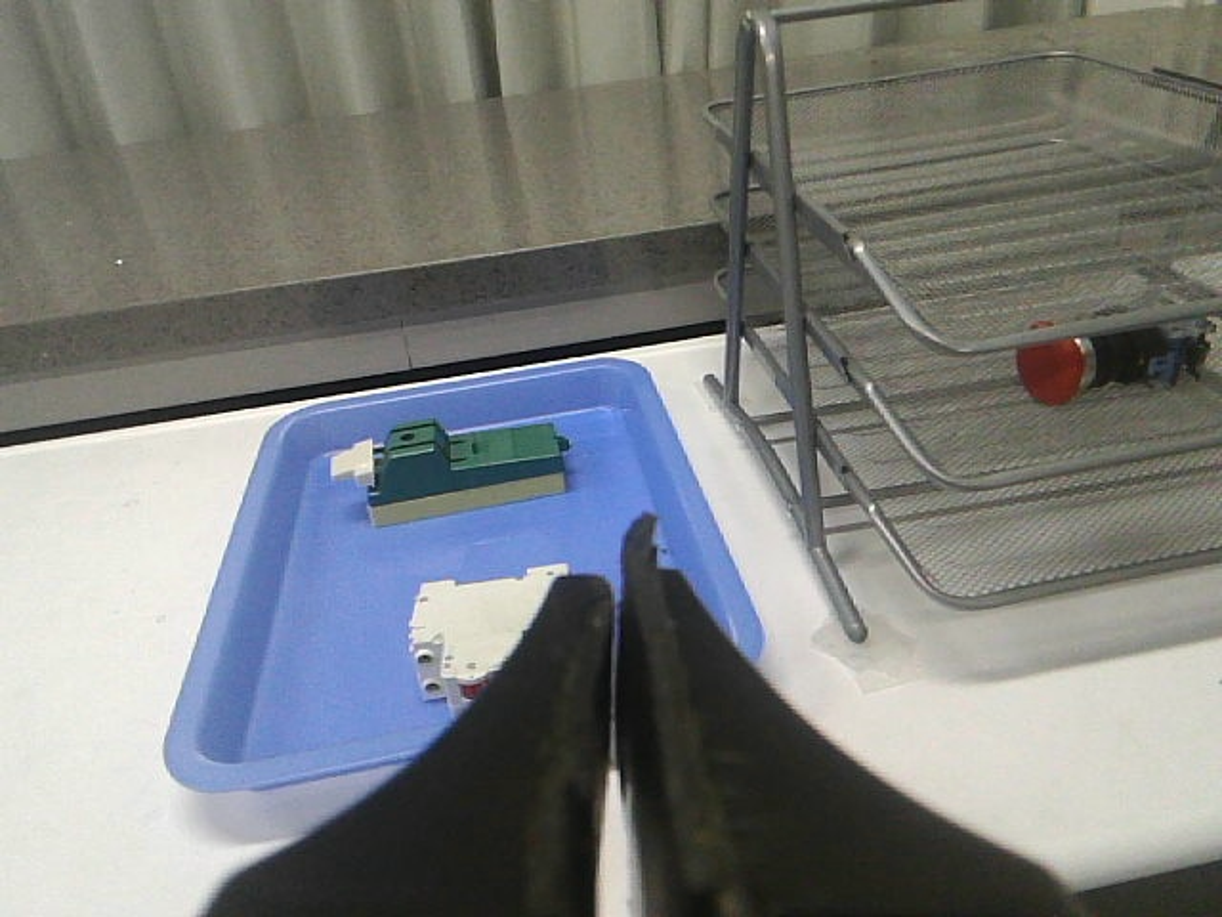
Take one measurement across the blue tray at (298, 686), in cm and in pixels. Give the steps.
Physical size: about 26.7 cm
Edges: (201, 631), (695, 483)
Size in the image = sqrt((695 - 201)^2 + (631 - 483)^2) = 516 px
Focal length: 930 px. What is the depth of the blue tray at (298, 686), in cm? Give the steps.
Distance = focal length * physical size / size in the image = 930 * 26.7 / 516 = 48.1 cm
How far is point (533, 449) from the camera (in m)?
0.574
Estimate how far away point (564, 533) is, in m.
0.547
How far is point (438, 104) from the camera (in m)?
1.203
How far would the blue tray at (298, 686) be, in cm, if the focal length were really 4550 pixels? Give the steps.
Distance = focal length * physical size / size in the image = 4550 * 26.7 / 516 = 235.4 cm
